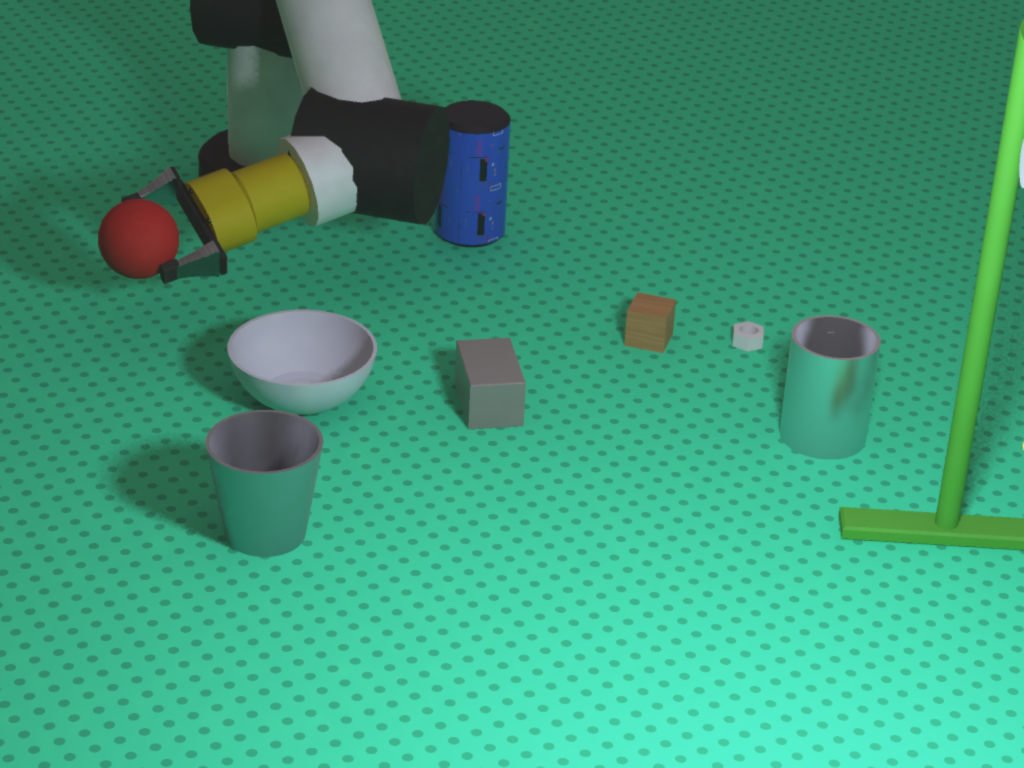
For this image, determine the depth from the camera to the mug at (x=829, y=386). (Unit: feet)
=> Roughly 6.0 feet from the viewpoint.
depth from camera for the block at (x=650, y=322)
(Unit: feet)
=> 6.5 feet, roughly.
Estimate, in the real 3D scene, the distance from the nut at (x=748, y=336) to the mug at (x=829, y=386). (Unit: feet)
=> About 0.6 feet apart.
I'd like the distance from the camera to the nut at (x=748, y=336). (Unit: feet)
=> That's 6.5 feet.
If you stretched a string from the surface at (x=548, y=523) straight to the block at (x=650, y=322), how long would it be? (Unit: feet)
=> approx 0.9 feet
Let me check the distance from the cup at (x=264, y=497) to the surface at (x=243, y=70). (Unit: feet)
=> About 1.9 feet.
